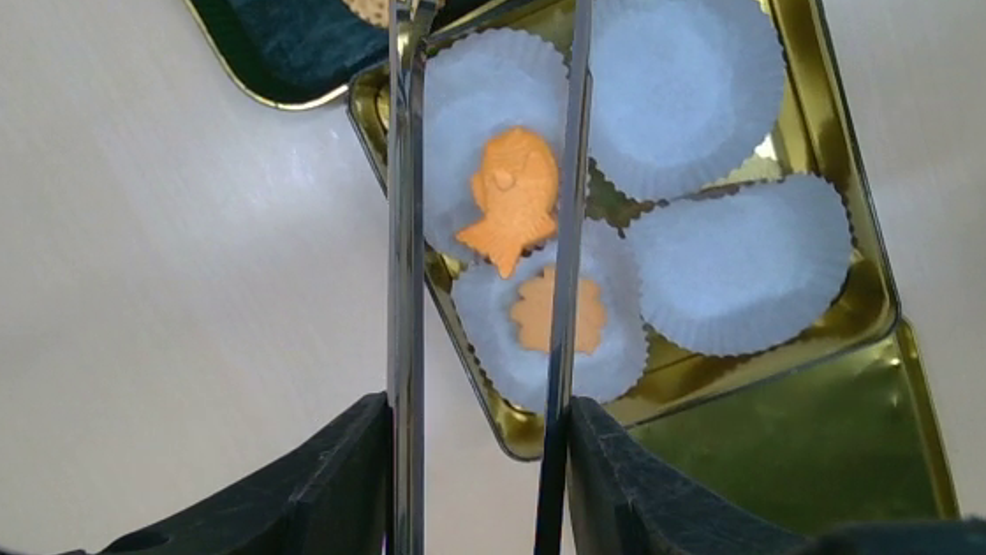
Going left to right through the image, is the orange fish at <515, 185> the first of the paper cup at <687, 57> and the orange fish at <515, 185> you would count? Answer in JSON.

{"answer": "yes"}

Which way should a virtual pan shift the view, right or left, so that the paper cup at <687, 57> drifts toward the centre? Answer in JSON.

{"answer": "right"}

